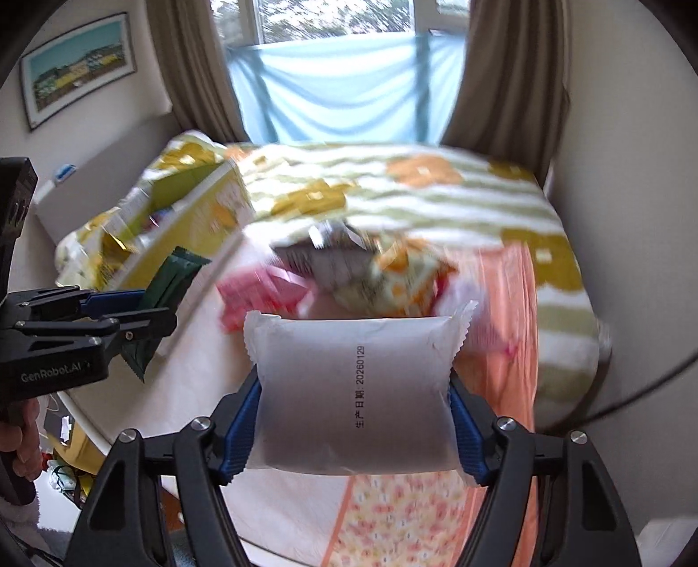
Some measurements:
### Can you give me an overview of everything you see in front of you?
I'm looking into a bedroom, with a sealed packet held between the gripper jaws in front of me and several colourful packets lying on a surface beyond it. Another gripper on the left is holding a dark green pack near an open box. Behind them are a bed, a framed picture on the wall and a window with curtains.

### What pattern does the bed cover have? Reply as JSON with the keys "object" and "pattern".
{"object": "bed cover", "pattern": "stripes with large flowers"}

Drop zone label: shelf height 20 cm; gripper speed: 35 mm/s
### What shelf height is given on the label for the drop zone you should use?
The shelf height given for the drop zone is 20 cm.

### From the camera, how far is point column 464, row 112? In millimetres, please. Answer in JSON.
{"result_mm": 967}

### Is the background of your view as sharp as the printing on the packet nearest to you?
No, the background is blurrier than the printing on the nearest packet.

